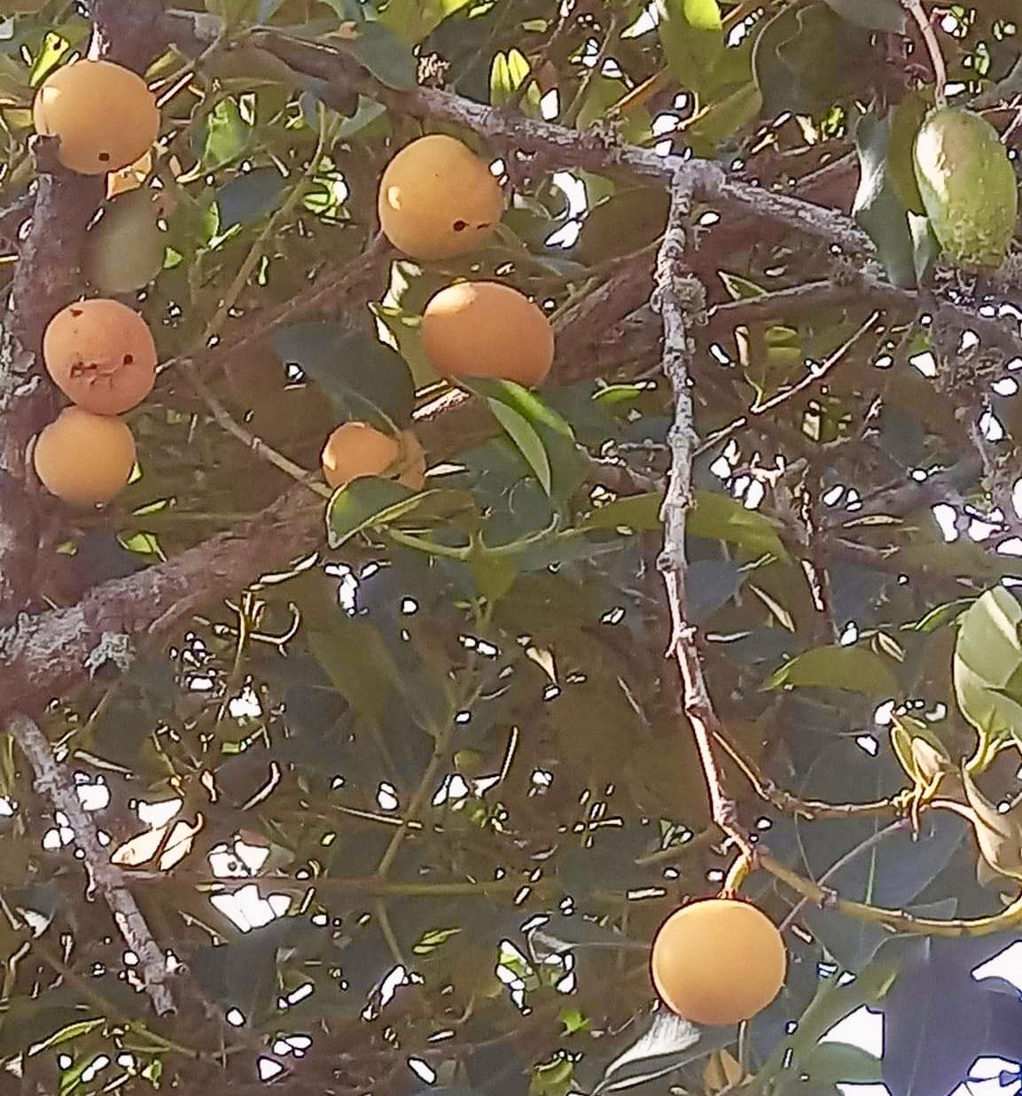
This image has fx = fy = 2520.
From the camera, how far is the green leaf at column 698, row 524? [cm] Digits only.
69.1
Tell me which of the thin twig at column 678, row 495 and the green oval fruit at column 125, row 244 is more distant from the lens.
green oval fruit
Could you estimate how far the orange ripe fruit at column 718, row 961 is from the camera? [cm] Digits only.
59.7
